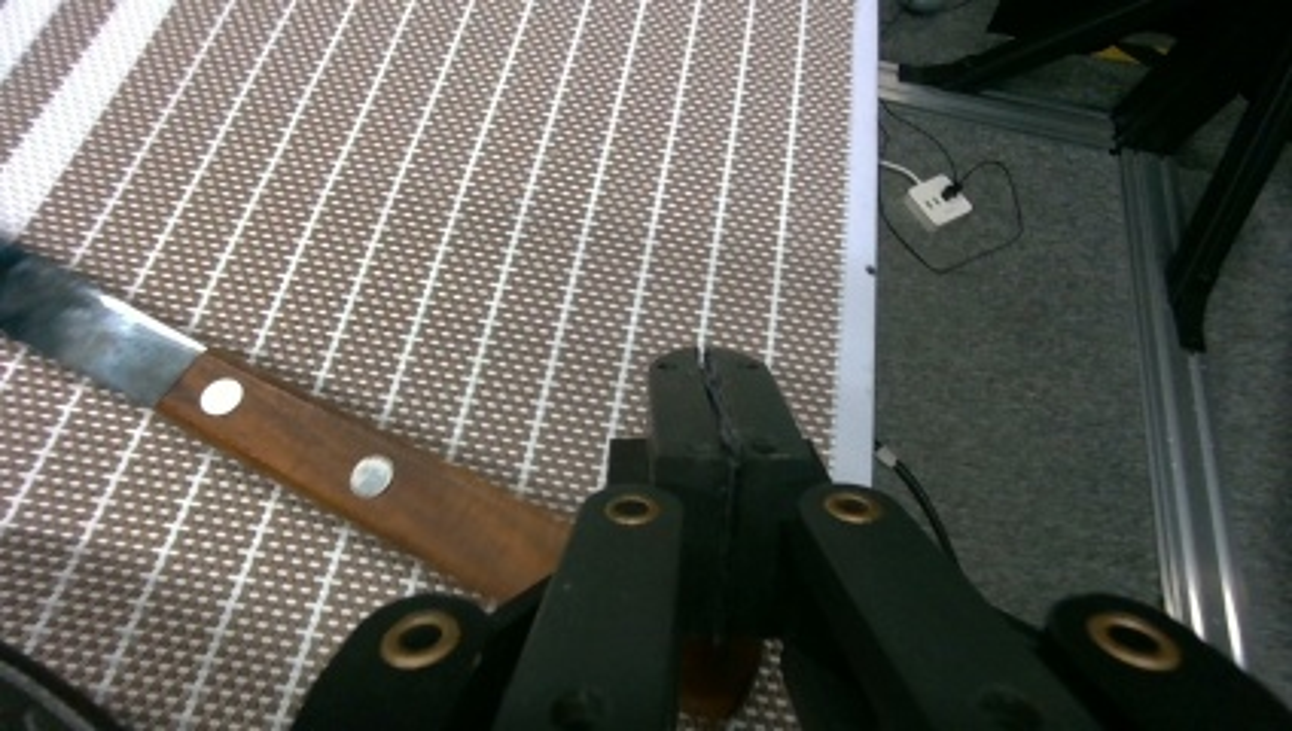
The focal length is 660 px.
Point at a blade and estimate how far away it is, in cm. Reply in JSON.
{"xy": [83, 327], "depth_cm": 11.3}
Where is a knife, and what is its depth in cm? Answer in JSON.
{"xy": [415, 497], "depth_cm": 8.2}
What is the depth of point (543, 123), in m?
0.138
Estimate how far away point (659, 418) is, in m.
0.081
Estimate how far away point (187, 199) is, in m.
0.126
